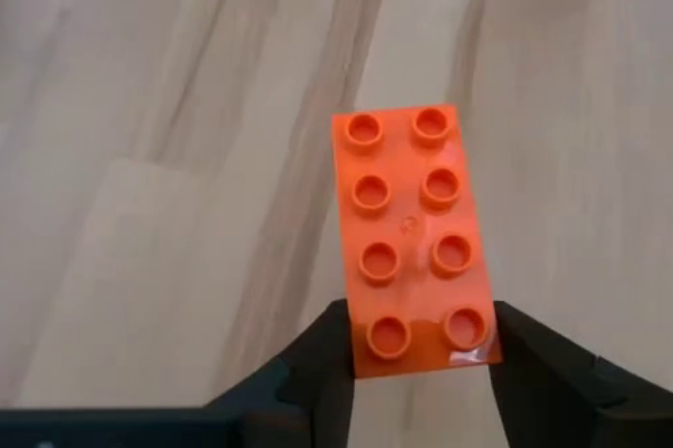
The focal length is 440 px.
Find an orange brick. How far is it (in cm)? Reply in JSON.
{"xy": [416, 238], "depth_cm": 10.0}
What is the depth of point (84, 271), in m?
0.159
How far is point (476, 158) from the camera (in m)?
0.173
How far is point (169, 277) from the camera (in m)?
0.159
